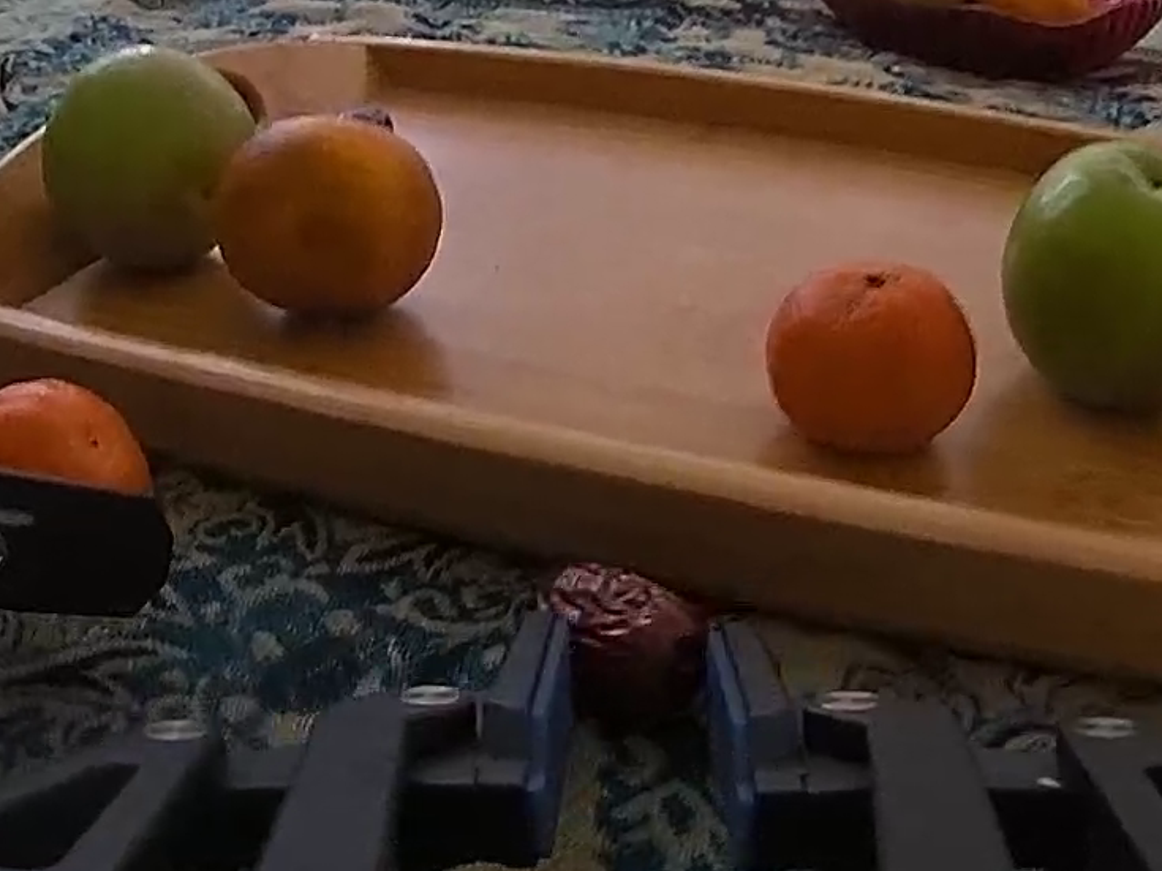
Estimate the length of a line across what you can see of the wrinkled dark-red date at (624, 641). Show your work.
Real size ~ 2.1 cm
Edges: (619, 731), (629, 573)
Size in pixels = sqrt((629 - 619)**2 + (731 - 573)**2) = 158 px
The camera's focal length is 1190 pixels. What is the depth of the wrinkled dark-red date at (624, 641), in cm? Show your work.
Depth = focal length * real size / size in pixels = 1190 * 2.1 / 158 = 15.8 cm
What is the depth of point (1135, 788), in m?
0.077
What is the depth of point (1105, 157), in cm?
23.7
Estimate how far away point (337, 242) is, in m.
0.245
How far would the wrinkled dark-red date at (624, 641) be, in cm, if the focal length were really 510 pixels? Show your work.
Depth = focal length * real size / size in pixels = 510 * 2.1 / 158 = 6.8 cm
